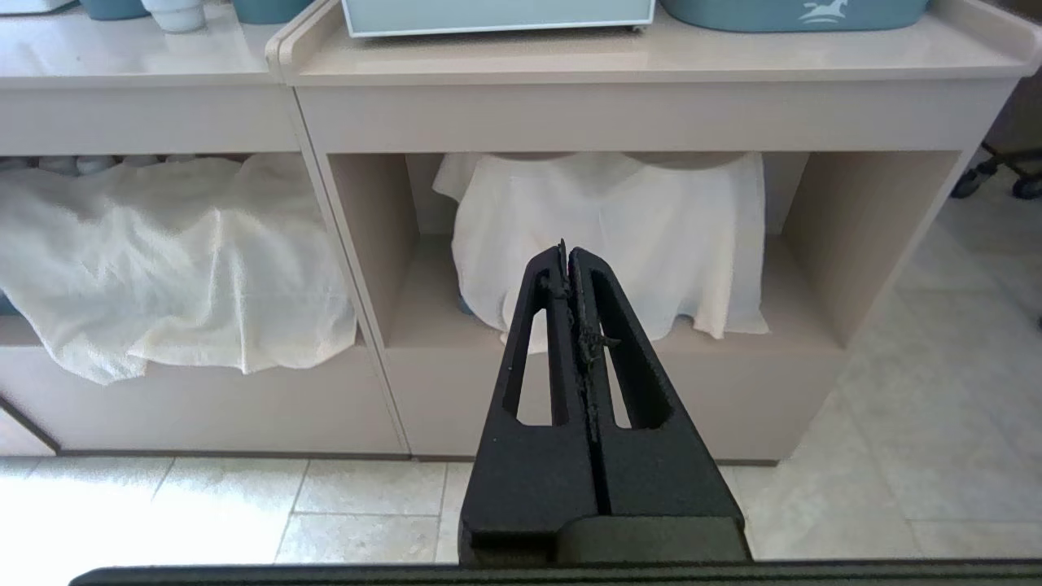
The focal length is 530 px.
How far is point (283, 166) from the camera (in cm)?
97.4
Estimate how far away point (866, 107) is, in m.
0.614
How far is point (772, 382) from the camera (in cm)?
96.9
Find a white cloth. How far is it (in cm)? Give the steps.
Location: (660, 212)
Endpoints: (453, 247), (763, 245)
Size in pixels = √((763 − 453)² + (247 − 245)²) = 310 px
Real size ≈ 51.9 cm
Distance from the camera = focal length × real size / size in pixels = 530 × 51.9 / 310 = 88.7 cm
